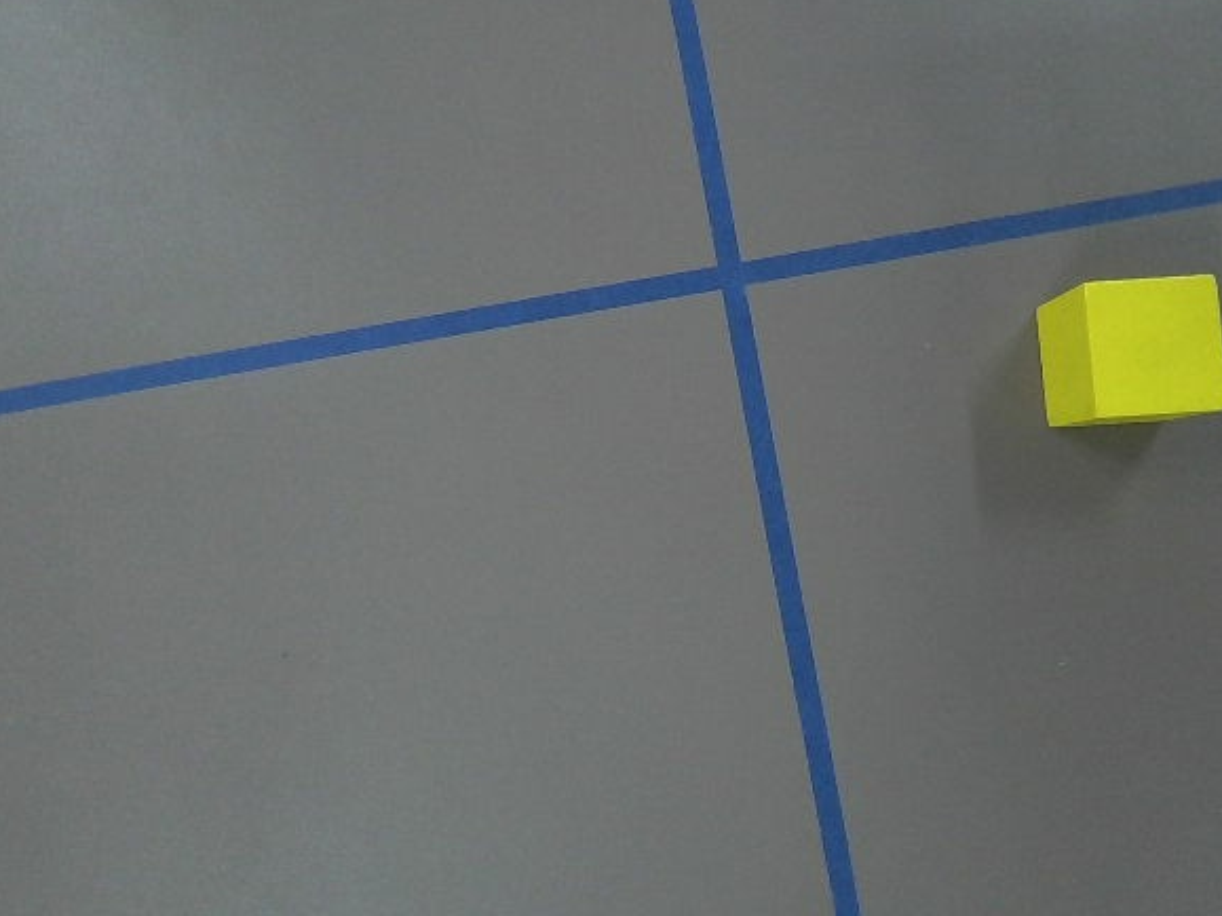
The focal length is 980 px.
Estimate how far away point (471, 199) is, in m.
0.416
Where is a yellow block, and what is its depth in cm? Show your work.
Position in the image: (1134, 347)
Opposite edges: (1125, 278), (1138, 421)
Apparent span = √((1138 − 1125)² + (421 − 278)²) = 144 px
True span ≈ 5.3 cm
Distance from the camera = focal length × true span ÷ apparent span = 980 × 5.3 ÷ 144 = 36.1 cm
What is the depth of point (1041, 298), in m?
0.412
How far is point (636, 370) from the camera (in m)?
0.411
